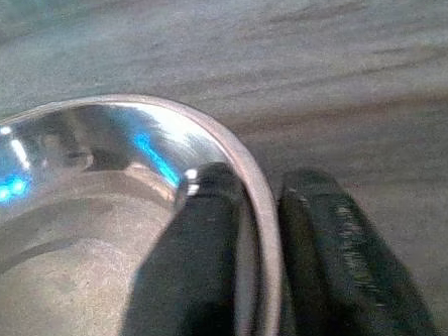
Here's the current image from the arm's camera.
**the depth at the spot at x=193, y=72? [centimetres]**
18.4 cm

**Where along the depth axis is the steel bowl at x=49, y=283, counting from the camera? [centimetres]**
14.4 cm

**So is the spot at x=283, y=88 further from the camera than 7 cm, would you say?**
yes

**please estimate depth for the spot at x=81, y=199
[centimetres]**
16.4 cm

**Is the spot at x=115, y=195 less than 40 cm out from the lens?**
yes

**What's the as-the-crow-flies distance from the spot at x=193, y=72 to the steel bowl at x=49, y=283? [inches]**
4.1 in

